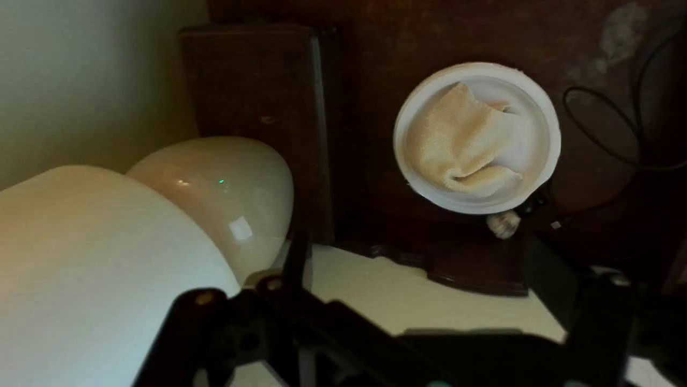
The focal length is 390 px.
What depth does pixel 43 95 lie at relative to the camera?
592 mm

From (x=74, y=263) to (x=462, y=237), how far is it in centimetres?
59.0

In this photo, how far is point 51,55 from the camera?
594mm

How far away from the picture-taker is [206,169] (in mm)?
498

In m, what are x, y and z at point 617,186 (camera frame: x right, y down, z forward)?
(0.438, -0.014, 0.639)

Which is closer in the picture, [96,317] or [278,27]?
[96,317]

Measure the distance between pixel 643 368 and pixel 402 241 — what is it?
14.97 inches

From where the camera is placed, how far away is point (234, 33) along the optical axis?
1.882 feet

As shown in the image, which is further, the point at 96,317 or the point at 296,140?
the point at 296,140

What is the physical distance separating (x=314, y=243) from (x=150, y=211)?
407 millimetres

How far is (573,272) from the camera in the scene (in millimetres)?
127

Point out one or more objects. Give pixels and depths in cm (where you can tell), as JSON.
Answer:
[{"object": "apparent shaving brush", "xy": [503, 223], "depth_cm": 68.7}, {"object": "lampshade", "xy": [96, 279], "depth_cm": 29.1}, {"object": "black cable", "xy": [638, 131]}, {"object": "tan washcloth", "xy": [467, 142], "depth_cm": 62.0}]

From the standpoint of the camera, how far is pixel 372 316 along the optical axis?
1.992 feet

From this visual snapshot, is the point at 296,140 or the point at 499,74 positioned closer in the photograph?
the point at 499,74

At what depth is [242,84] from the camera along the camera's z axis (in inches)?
24.09

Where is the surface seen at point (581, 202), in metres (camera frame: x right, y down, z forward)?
(0.398, 0.012, 0.669)

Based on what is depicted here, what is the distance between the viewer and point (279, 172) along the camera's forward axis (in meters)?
0.612

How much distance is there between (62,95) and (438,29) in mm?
593
